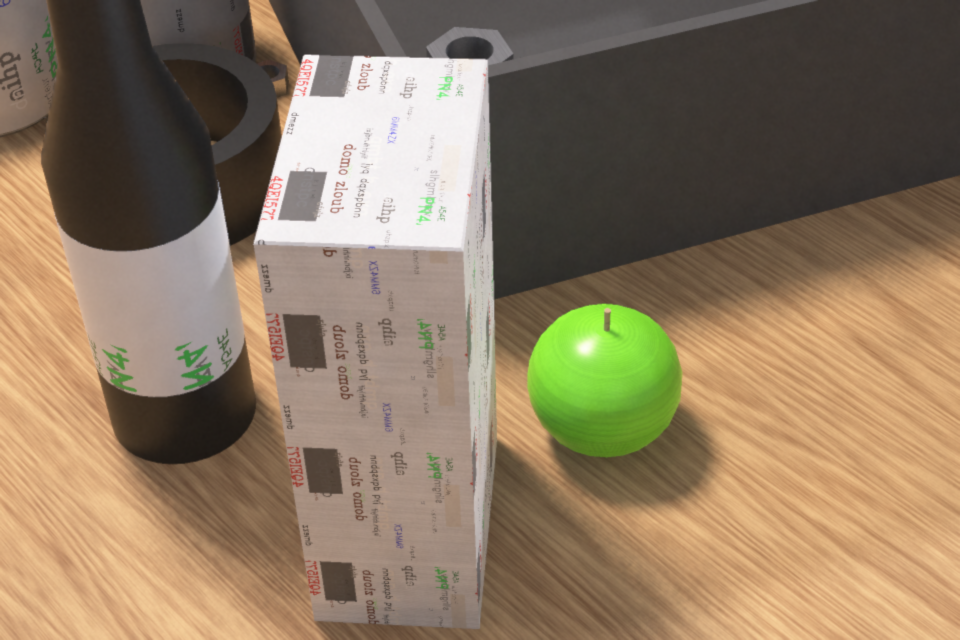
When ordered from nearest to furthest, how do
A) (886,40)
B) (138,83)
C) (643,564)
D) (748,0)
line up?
(138,83) → (643,564) → (886,40) → (748,0)

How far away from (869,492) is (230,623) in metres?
0.251

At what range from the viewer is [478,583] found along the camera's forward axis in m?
0.584

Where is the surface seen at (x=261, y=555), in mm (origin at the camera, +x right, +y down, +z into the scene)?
(-83, 90, 625)

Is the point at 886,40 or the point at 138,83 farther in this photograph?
the point at 886,40

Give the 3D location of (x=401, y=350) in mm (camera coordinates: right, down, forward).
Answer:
(-24, 9, 498)

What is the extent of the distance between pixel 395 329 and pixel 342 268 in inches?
1.10

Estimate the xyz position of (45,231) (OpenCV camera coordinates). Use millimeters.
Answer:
(-203, -41, 764)

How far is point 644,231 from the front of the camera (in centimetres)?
72.7

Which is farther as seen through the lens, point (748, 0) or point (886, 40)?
point (748, 0)

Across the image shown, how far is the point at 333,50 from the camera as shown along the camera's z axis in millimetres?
755

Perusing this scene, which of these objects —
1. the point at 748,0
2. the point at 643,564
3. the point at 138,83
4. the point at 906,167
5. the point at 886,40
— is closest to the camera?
the point at 138,83

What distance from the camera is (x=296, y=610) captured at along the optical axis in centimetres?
60.6

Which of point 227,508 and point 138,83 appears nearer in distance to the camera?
point 138,83

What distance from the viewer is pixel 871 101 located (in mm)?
723

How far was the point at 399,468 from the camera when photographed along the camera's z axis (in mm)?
537

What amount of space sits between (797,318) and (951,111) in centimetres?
12.7

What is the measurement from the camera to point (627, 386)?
0.618 m

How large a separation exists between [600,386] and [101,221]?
0.633ft

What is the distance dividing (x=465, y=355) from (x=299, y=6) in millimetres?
364

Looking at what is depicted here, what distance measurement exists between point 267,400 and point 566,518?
0.139 metres

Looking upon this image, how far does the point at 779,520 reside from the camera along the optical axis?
0.631 metres

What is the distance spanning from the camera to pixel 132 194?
1.844 ft
